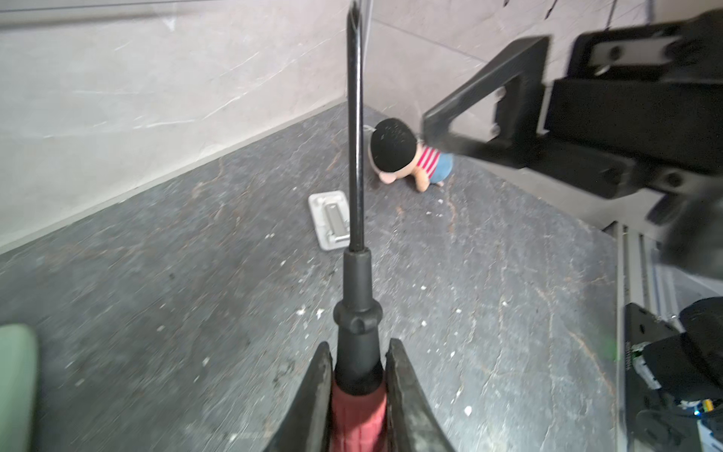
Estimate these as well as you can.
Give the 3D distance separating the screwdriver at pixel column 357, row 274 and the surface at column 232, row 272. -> 33.9 centimeters
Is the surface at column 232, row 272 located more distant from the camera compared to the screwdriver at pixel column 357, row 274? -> Yes
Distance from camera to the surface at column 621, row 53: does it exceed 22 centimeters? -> No
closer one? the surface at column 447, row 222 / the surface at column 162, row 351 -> The surface at column 162, row 351
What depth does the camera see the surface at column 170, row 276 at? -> 33.9 centimeters
